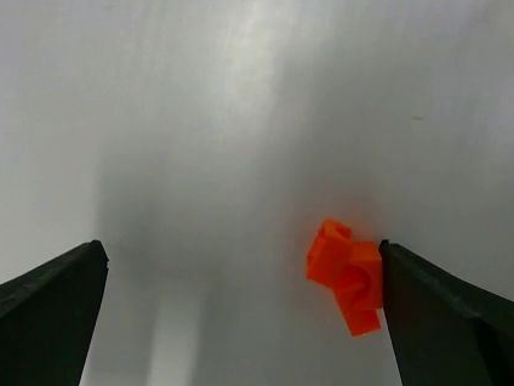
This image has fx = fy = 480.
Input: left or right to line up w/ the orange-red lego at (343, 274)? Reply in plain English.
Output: From what I can see, right.
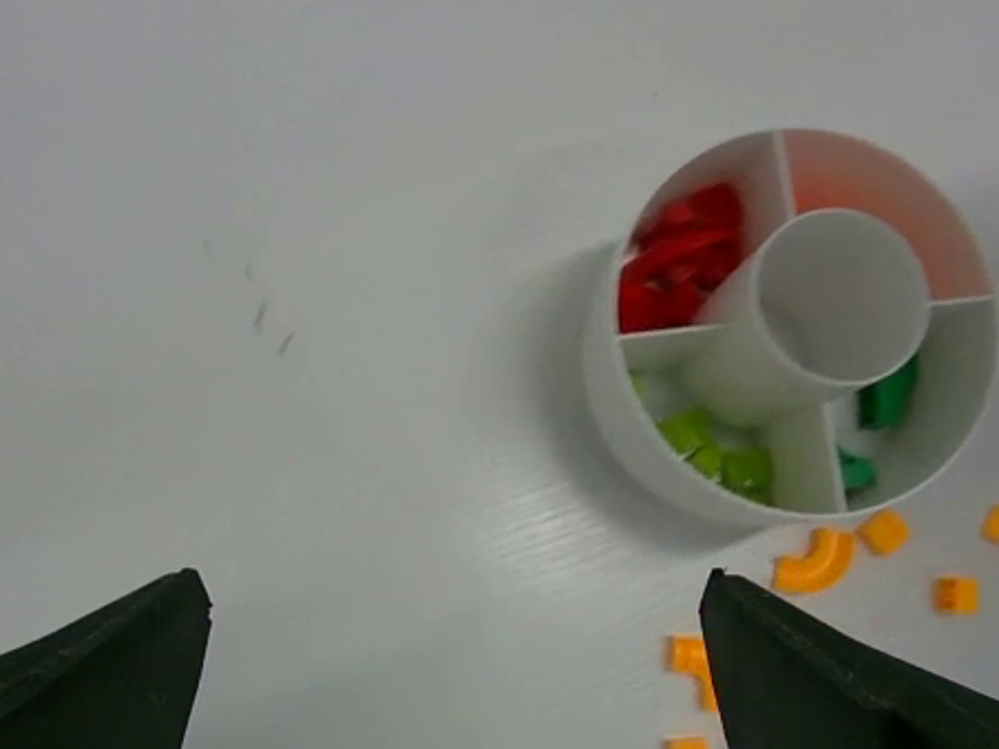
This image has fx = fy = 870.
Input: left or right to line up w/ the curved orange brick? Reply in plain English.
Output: From what I can see, right.
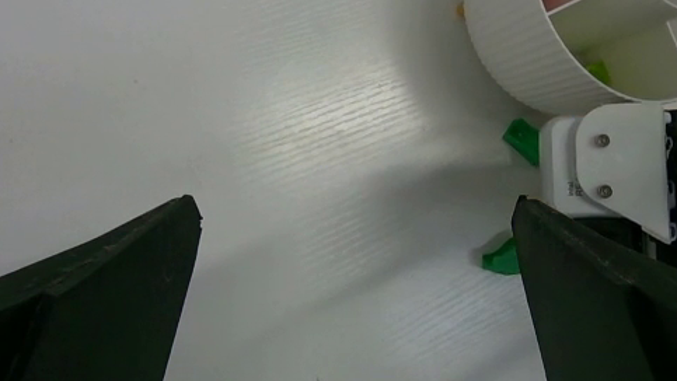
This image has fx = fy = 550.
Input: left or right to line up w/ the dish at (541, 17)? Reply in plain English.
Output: From what I can see, right.
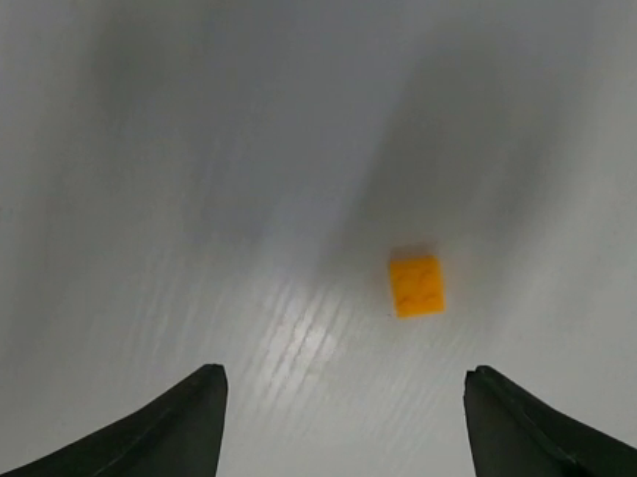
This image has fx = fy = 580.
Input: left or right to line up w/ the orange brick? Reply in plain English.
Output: From what I can see, right.
